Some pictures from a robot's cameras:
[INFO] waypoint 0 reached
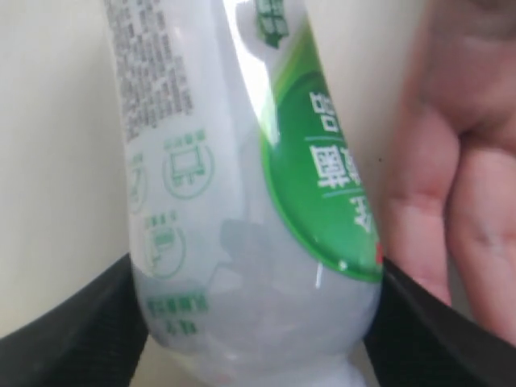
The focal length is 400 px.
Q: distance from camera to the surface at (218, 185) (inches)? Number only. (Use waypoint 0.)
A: 3.5
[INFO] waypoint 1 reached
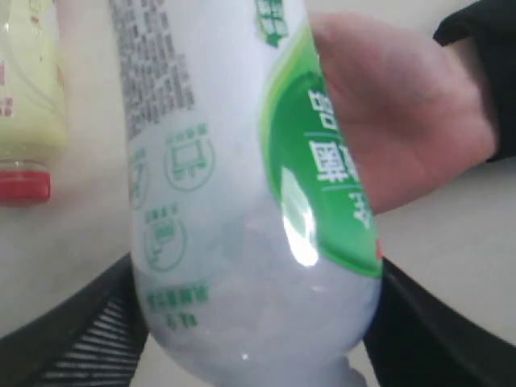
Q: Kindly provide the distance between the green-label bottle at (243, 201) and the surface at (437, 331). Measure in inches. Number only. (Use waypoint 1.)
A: 1.8
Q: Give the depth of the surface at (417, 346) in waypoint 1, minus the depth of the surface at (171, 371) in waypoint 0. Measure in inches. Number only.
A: -3.1
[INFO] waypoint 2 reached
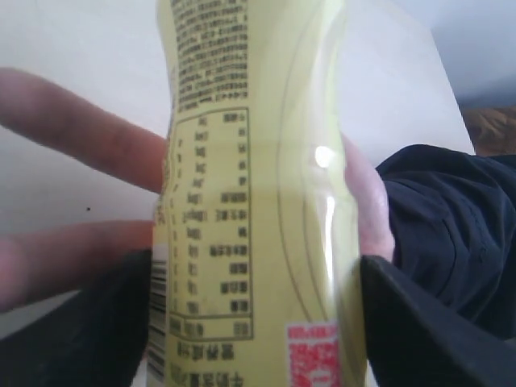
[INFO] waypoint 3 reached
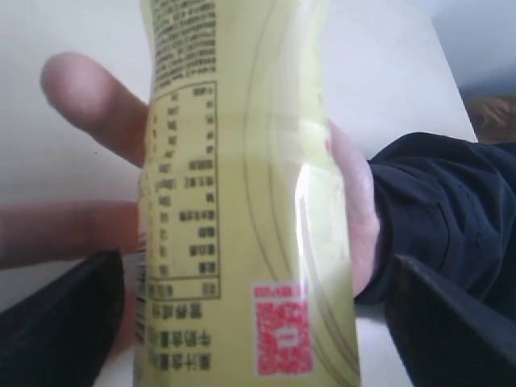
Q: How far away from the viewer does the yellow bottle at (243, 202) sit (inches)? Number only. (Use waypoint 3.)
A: 3.0
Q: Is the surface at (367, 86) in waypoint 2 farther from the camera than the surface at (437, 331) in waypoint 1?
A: yep
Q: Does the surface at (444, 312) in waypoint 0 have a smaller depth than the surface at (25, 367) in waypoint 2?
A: nope
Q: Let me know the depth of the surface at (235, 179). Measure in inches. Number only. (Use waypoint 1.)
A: 3.5
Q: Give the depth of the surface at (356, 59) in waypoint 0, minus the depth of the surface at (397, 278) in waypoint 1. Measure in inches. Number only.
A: 2.7
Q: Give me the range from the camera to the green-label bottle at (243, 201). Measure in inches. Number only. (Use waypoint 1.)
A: 3.5
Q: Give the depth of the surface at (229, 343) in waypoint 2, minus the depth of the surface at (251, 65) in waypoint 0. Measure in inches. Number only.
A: -0.9
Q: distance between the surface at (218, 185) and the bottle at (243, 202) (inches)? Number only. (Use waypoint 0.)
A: 0.3
